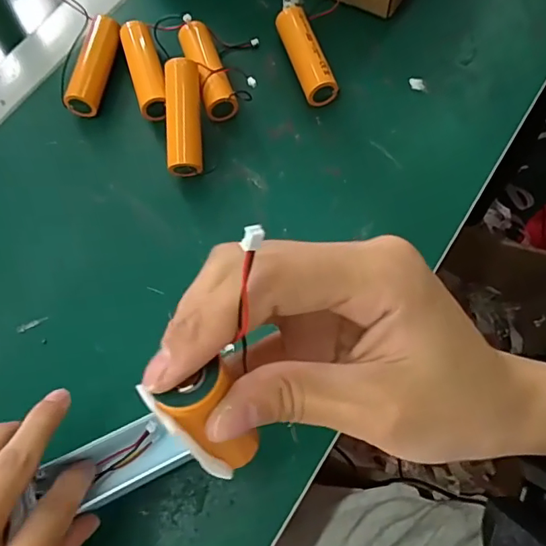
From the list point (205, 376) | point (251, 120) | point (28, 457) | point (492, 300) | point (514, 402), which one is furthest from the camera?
point (492, 300)

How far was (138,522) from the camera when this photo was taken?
0.251 meters

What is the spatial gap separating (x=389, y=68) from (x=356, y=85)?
0.029m

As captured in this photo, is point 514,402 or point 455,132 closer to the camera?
point 514,402

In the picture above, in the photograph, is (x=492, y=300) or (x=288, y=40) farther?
(x=492, y=300)

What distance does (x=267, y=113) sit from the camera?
0.337 m

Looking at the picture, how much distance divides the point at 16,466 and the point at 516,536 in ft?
0.615

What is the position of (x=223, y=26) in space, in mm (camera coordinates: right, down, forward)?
(-36, -181, 366)

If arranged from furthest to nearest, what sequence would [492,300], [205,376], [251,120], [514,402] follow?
[492,300] → [251,120] → [514,402] → [205,376]

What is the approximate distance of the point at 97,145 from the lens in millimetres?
338

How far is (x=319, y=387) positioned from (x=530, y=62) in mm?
317

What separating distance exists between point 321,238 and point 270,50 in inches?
5.99

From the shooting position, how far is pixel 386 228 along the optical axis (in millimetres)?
304

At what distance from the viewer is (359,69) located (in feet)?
1.136

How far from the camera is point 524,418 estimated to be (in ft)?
0.525

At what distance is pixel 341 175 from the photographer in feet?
1.044

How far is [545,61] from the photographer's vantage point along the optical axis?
13.60 inches

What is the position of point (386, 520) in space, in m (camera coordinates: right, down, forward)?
(0.098, 0.212, 0.427)

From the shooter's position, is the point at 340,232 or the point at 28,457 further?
the point at 340,232

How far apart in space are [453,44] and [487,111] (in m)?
0.065

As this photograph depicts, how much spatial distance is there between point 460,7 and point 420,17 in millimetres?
32

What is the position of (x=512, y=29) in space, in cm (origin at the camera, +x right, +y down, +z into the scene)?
(17.3, -17.6, 36.0)

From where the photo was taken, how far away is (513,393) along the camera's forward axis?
159 mm
